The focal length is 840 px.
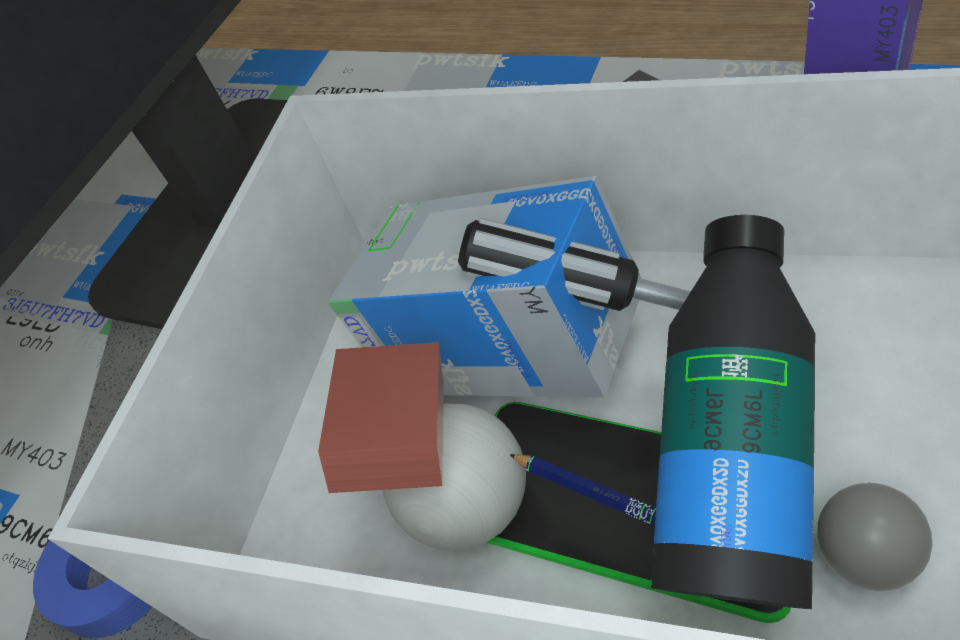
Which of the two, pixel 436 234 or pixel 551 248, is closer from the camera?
pixel 551 248

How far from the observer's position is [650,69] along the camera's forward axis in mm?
599

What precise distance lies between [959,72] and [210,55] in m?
0.609

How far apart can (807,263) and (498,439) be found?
0.213 m

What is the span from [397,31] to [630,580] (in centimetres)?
173.0

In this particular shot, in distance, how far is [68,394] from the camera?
0.535m

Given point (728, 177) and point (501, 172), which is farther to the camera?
point (501, 172)

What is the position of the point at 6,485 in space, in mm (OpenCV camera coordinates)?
(-282, 99, 501)

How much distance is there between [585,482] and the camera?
1.140 ft

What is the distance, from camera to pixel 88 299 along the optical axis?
57.2 cm

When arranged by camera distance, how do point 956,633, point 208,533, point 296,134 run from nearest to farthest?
point 956,633 → point 208,533 → point 296,134

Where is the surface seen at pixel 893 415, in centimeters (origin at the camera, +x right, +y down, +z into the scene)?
(19.5, 4.5, 39.6)

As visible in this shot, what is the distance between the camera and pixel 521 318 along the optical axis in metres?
0.370

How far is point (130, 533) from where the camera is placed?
0.354m

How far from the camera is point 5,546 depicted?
474 millimetres

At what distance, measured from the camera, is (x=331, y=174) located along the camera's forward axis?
1.645 ft

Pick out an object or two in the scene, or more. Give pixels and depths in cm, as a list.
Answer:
- ball (874, 536): 32.5 cm
- block (384, 419): 33.4 cm

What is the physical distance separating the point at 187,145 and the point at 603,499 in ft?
1.173
